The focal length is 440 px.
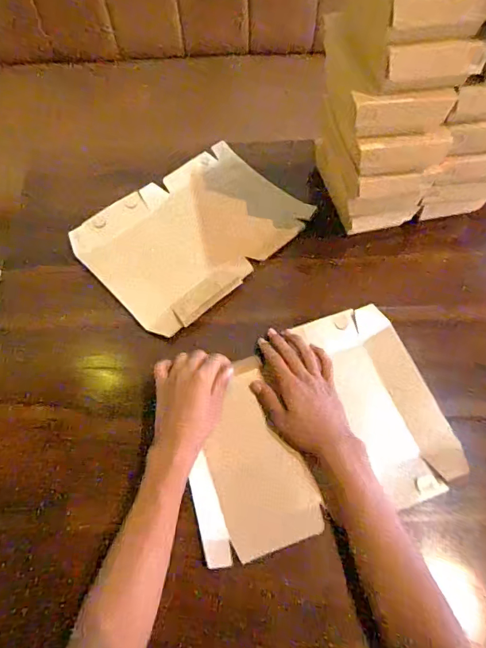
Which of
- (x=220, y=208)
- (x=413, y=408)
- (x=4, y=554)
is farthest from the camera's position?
(x=220, y=208)

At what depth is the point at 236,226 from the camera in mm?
700

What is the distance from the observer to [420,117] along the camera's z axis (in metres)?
0.49

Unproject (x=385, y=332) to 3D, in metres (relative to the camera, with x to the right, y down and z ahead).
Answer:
(0.194, 0.012, 0.602)

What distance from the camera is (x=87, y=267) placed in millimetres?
651

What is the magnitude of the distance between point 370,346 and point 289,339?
0.11 metres

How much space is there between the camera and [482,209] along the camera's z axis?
26.46 inches

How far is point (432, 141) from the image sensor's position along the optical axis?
512mm

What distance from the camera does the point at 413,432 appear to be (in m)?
0.55

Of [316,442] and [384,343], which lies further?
[384,343]

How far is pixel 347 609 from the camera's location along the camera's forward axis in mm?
474

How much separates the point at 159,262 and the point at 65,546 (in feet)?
1.29

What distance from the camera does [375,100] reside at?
465 mm

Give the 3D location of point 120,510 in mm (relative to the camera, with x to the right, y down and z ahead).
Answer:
(-129, 197, 465)

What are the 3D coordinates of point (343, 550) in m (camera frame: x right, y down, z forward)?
(0.111, 0.250, 0.487)

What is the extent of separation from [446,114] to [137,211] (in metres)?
0.46

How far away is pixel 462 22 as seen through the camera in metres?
0.41

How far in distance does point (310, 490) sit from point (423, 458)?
0.14m

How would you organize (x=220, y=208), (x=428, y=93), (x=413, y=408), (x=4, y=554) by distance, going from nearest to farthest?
(x=4, y=554) < (x=428, y=93) < (x=413, y=408) < (x=220, y=208)

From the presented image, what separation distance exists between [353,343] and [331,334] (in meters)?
0.03

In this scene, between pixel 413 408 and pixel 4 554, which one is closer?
pixel 4 554

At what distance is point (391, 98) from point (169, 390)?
39.8 centimetres

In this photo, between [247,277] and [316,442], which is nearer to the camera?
[316,442]
